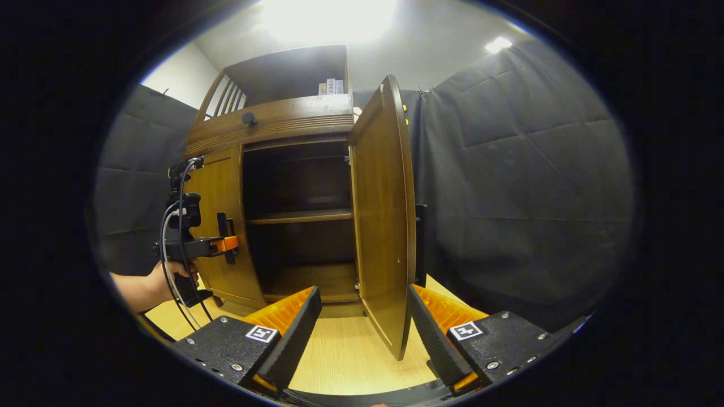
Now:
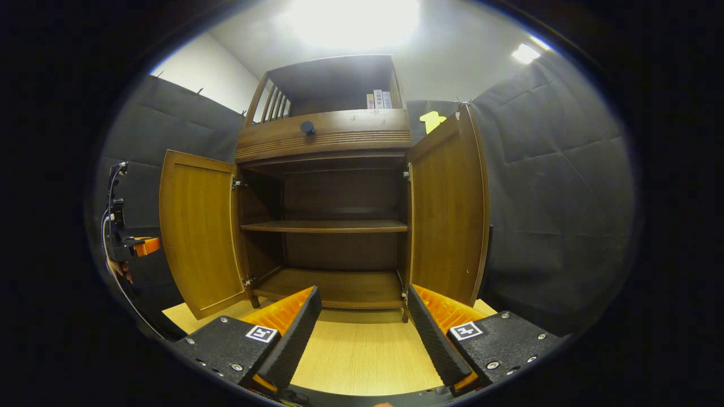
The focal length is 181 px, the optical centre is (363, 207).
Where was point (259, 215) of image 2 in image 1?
hidden
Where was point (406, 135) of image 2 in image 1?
[349, 119]
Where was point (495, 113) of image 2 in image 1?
[456, 99]
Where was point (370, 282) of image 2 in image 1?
[326, 274]
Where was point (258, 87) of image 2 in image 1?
[213, 83]
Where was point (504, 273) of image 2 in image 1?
[470, 260]
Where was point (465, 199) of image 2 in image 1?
[389, 176]
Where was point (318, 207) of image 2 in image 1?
[269, 200]
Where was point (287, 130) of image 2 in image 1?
[231, 123]
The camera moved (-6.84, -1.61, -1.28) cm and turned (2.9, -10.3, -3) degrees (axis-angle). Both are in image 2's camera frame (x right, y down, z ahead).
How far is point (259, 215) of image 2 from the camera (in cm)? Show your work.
Match in image 1: hidden, so can't triangulate
Estimated depth ≈ 60.4 cm
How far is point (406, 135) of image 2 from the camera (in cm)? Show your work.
Match in image 1: (349, 119)
Lens distortion: too large to triangulate
Estimated depth ≈ 46.2 cm
